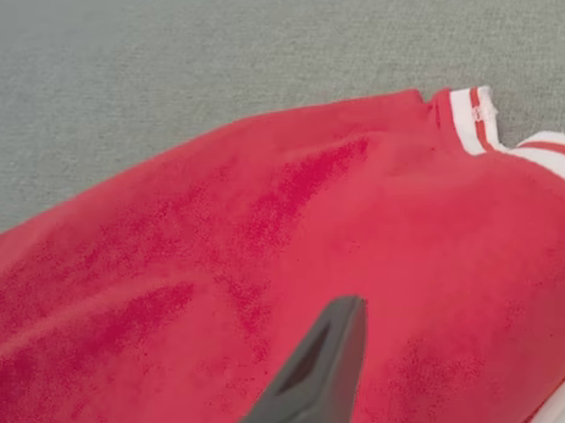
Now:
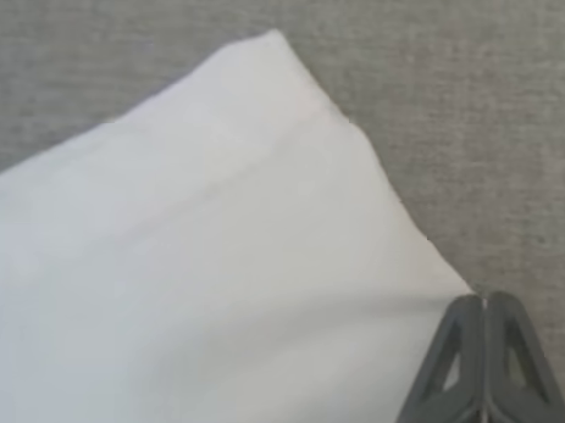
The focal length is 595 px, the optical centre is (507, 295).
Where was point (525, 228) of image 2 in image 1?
out of view
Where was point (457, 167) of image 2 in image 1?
out of view
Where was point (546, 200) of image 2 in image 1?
out of view
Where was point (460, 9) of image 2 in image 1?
out of view
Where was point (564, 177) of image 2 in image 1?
out of view
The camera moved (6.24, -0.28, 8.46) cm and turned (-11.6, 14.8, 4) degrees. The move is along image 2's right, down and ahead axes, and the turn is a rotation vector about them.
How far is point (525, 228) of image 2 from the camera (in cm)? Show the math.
Match in image 1: out of view, so can't triangulate
Depth: about 11.0 cm
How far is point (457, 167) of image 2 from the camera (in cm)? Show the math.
Match in image 1: out of view, so can't triangulate
Depth: about 11.2 cm
